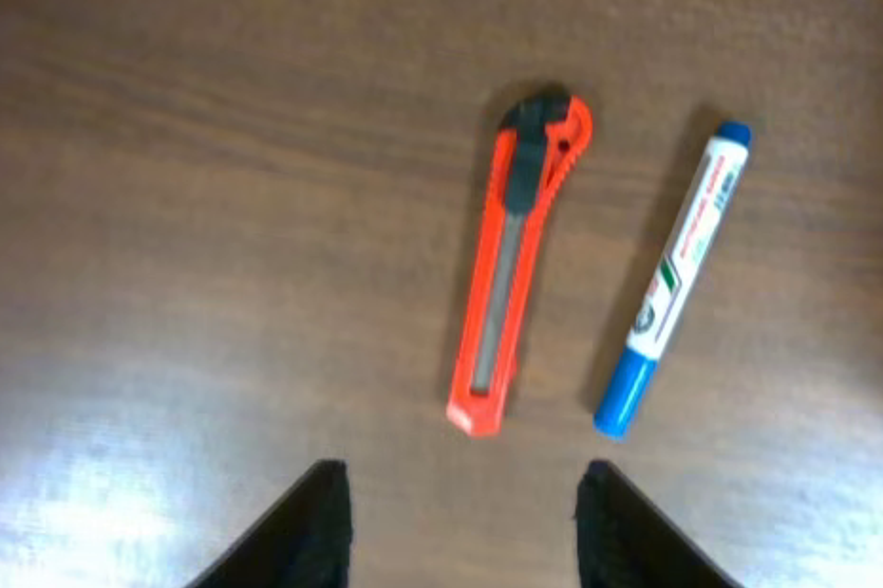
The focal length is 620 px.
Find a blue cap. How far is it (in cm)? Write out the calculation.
Position in the image: (633, 372)
Edge pixels: (605, 435), (641, 355)
Apparent span = sqrt((641 - 605)**2 + (435 - 355)**2) = 88 px
Physical span ~ 3.8 cm
Depth = focal length * physical span / apparent span = 620 * 3.8 / 88 = 26.8 cm
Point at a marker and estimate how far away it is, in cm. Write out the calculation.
Position in the image: (726, 154)
Edge pixels: (609, 434), (738, 124)
Apparent span = sqrt((738 - 609)**2 + (434 - 124)**2) = 336 px
Physical span ~ 13.8 cm
Depth = focal length * physical span / apparent span = 620 * 13.8 / 336 = 25.5 cm
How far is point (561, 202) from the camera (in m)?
0.26
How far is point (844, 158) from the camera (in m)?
0.26
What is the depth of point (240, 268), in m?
0.27
